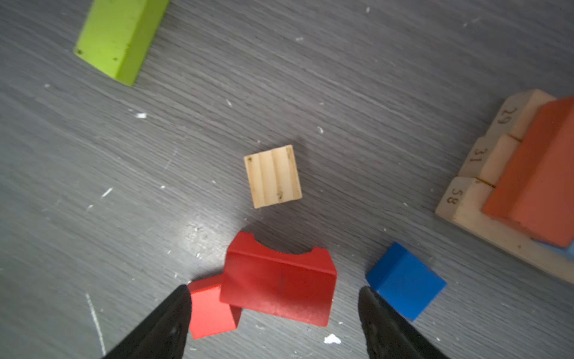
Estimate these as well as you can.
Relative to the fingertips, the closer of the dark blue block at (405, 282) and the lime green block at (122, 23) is the dark blue block.
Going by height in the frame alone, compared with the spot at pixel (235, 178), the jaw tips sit lower.
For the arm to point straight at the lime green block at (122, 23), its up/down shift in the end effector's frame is 4 inches up.
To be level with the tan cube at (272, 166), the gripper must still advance 2 inches.
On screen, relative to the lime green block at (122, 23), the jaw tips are lower.
